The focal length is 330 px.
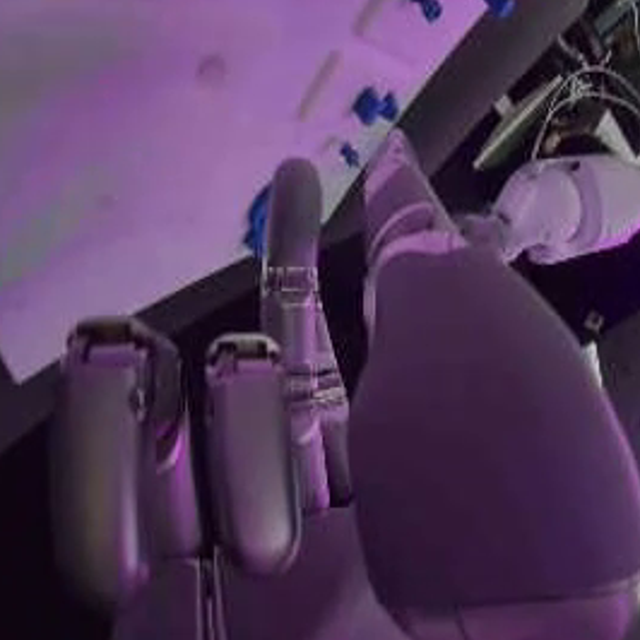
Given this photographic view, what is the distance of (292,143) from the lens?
0.250m

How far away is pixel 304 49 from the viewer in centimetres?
17.3

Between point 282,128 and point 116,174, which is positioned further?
point 282,128

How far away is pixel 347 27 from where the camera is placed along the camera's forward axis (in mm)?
176

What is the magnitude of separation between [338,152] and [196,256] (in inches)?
6.32

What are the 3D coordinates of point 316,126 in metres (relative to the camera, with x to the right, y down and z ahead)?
(-0.006, -0.128, 0.251)

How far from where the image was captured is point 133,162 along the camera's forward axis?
0.508ft

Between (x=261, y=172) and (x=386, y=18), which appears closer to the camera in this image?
(x=386, y=18)

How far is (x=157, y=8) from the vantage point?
10.1cm

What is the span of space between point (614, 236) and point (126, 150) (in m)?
0.503

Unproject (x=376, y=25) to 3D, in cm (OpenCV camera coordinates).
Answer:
(3.3, -16.2, 18.5)

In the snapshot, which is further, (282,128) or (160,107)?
(282,128)

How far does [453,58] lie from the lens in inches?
11.99

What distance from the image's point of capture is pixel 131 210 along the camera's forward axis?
178mm

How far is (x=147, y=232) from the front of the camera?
0.204 metres

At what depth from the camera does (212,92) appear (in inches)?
6.23

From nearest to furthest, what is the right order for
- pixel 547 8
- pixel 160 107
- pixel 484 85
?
pixel 160 107 → pixel 547 8 → pixel 484 85

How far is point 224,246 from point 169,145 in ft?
0.446

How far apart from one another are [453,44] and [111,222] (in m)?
0.335

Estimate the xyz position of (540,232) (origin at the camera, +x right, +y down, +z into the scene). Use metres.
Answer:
(0.253, -0.083, 0.312)

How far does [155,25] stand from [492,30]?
374 millimetres

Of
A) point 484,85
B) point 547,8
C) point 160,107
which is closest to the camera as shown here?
point 160,107

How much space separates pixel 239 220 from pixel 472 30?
292mm
